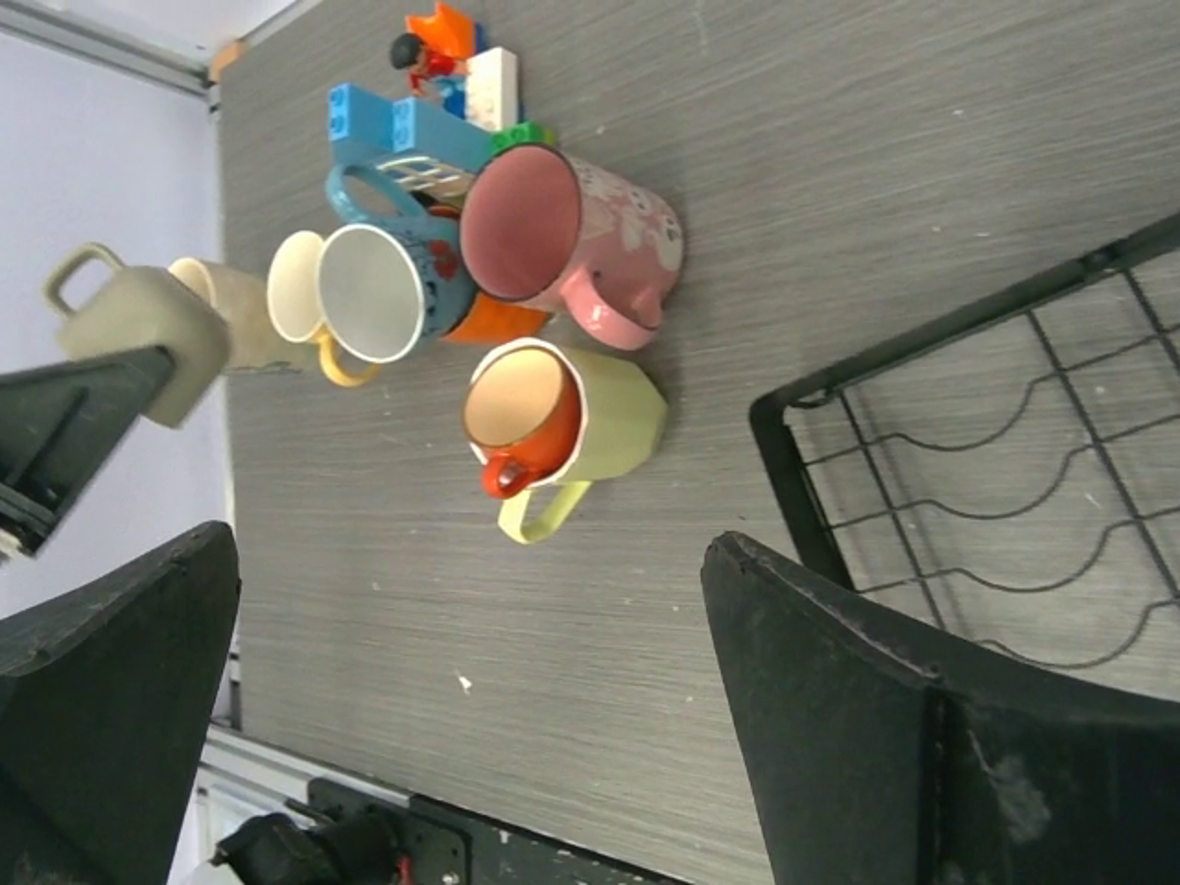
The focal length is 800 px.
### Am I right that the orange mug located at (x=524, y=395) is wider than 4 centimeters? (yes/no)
Yes.

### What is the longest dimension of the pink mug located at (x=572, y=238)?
The true length of the pink mug located at (x=572, y=238), not its pixel size, is 13.3 centimeters.

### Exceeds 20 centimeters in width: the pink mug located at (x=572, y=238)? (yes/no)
No.

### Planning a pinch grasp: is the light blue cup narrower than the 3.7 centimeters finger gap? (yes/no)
No.

